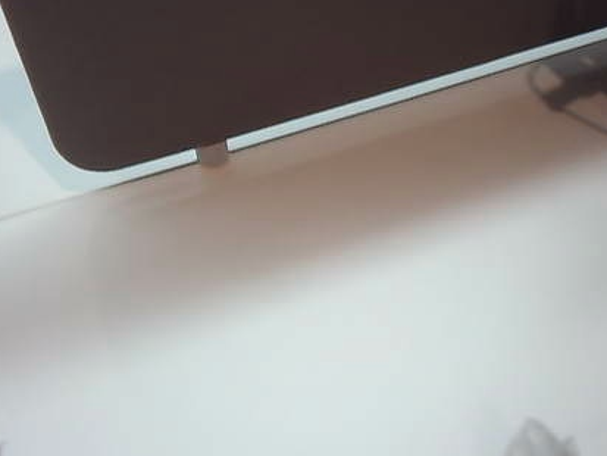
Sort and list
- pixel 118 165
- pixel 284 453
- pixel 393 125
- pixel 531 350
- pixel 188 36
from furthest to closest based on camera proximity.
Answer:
1. pixel 393 125
2. pixel 118 165
3. pixel 188 36
4. pixel 531 350
5. pixel 284 453

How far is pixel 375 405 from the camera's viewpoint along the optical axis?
0.357 m

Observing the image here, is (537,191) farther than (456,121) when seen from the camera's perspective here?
No

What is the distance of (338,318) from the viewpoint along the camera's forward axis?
39.8 centimetres

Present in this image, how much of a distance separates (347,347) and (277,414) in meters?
0.056

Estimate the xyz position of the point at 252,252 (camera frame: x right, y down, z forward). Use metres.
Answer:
(-0.034, 0.016, 0.438)

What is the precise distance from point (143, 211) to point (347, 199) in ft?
0.467

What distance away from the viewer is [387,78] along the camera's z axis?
1.651 feet

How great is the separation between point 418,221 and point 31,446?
0.267m

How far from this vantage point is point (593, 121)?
1.713 feet

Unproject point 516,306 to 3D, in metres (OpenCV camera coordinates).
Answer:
(0.129, 0.048, 0.399)

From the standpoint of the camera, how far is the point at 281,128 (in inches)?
20.71

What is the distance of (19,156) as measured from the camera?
0.512 m

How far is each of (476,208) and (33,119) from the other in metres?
0.354

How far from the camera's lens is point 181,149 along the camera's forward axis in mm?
467

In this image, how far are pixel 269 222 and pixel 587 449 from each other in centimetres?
23.7

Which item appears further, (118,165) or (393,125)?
(393,125)

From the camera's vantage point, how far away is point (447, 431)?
34.5 centimetres

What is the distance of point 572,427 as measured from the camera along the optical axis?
0.344 metres

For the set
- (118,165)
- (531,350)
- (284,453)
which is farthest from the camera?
(118,165)

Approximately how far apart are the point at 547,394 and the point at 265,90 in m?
0.266

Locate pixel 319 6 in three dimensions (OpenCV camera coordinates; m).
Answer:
(0.011, -0.144, 0.435)

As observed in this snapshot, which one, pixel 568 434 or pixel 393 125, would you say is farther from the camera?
pixel 393 125
